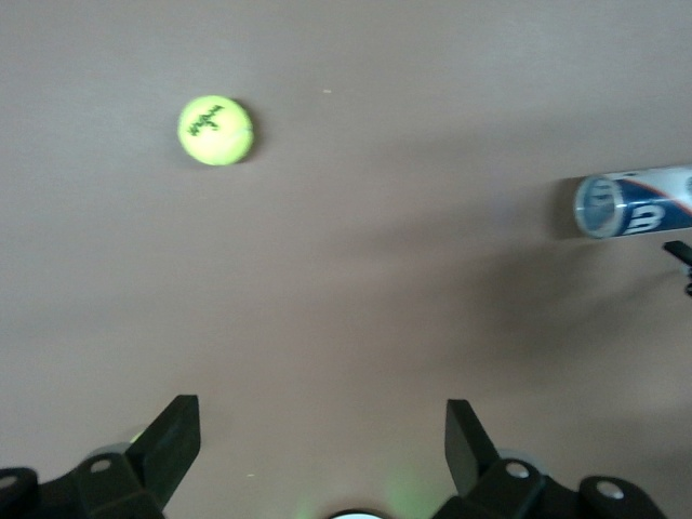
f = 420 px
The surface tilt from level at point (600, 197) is 81°.
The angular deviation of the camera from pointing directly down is 18°.
